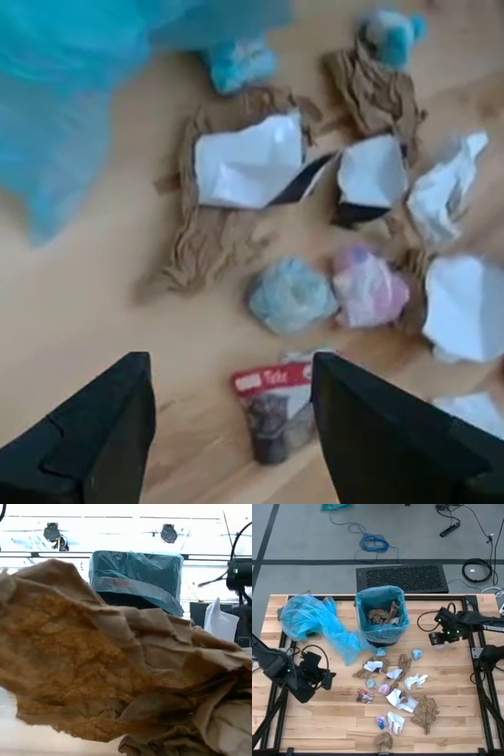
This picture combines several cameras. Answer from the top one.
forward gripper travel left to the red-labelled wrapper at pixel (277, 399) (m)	0.15
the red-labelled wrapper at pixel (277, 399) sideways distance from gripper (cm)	4 to the right
